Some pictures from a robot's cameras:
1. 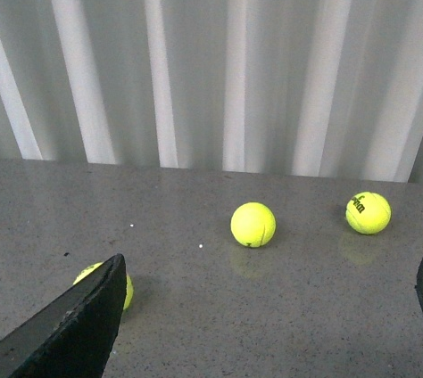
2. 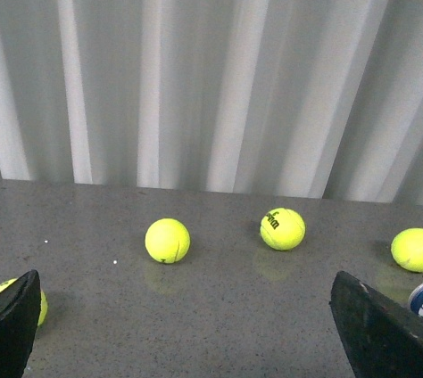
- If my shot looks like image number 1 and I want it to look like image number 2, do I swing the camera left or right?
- Right
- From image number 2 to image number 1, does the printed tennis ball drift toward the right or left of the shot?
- Right
